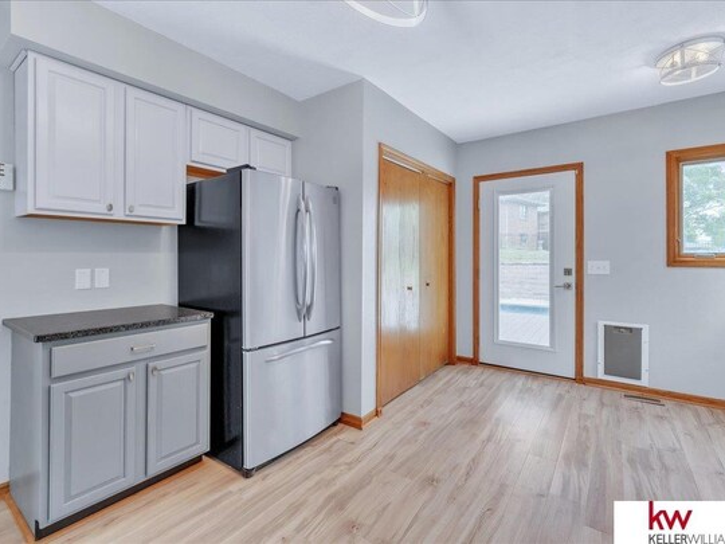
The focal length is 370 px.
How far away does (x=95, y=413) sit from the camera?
173 centimetres

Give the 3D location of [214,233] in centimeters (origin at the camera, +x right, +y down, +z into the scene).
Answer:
(-94, -25, 231)

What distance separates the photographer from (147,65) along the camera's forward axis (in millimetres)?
2135

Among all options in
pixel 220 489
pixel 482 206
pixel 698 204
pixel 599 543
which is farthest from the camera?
pixel 482 206

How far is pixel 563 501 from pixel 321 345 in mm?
1627

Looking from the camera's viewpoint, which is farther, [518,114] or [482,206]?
[482,206]

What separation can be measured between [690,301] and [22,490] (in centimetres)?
481

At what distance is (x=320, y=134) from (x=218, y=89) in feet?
2.74

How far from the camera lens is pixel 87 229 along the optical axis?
2.17 meters

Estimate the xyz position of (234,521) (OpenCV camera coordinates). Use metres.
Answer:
(-0.62, 1.20, 1.77)

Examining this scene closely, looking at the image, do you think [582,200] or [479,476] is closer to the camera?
[479,476]

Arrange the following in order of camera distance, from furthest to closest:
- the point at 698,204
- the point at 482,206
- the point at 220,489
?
1. the point at 482,206
2. the point at 698,204
3. the point at 220,489

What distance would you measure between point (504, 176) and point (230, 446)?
12.2ft

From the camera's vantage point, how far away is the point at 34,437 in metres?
1.63

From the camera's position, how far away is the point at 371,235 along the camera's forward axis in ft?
9.58

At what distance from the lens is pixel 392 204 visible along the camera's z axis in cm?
326

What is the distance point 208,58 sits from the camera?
2480mm

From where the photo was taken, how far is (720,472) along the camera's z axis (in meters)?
2.25

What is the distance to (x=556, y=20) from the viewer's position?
7.27 feet

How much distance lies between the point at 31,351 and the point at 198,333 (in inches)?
29.2

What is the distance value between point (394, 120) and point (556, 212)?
1.97 metres

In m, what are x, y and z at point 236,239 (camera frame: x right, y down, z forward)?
(-0.74, -0.19, 2.17)

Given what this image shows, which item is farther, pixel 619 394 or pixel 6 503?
pixel 619 394
